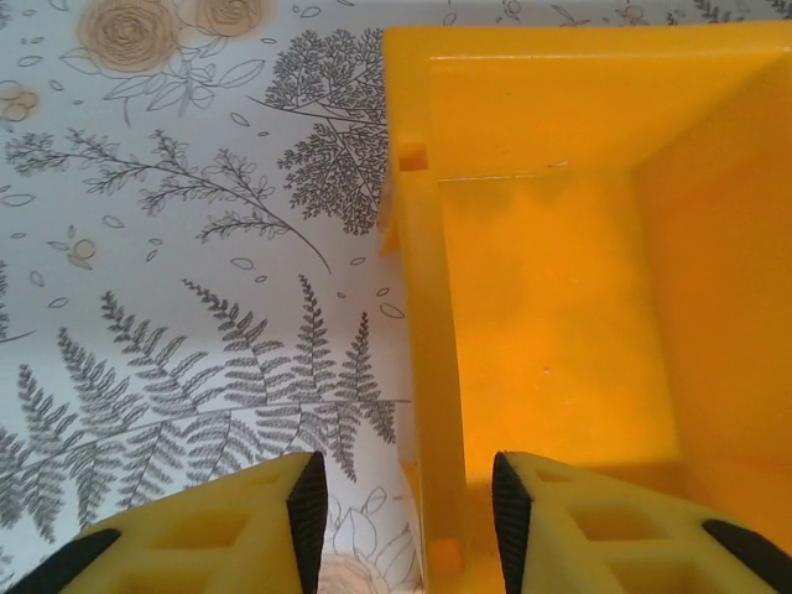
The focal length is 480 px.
The orange rectangular plastic bin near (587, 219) is positioned to the gripper's right.
The flowered table cover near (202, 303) is positioned to the gripper's left.
The forward distance from the fingertips along the gripper's pointing direction to the flowered table cover is 9.2cm.
